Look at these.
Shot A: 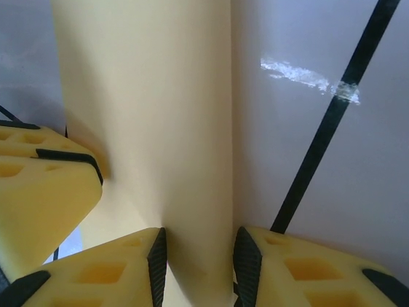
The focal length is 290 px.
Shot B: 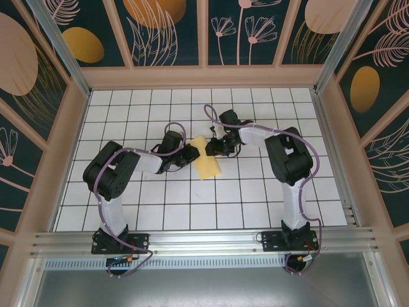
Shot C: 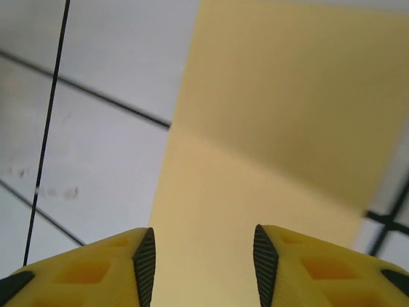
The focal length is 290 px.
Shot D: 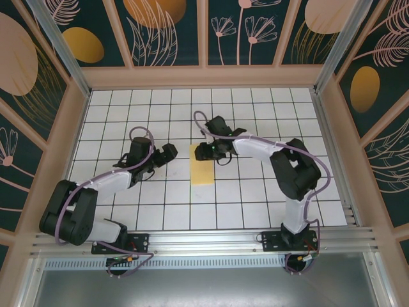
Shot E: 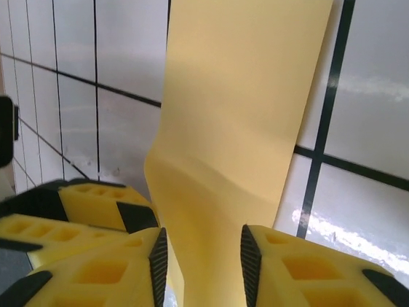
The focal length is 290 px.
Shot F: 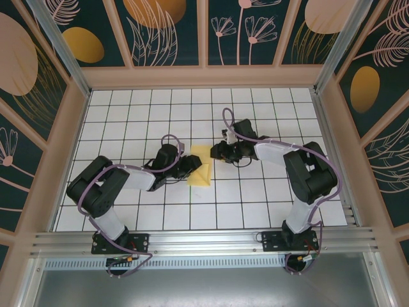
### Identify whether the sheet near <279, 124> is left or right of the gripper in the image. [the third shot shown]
Right.

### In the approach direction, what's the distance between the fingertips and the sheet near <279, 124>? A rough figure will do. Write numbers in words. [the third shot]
Two inches.

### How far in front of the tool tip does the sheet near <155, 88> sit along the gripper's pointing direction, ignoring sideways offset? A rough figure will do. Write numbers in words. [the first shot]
One inch.

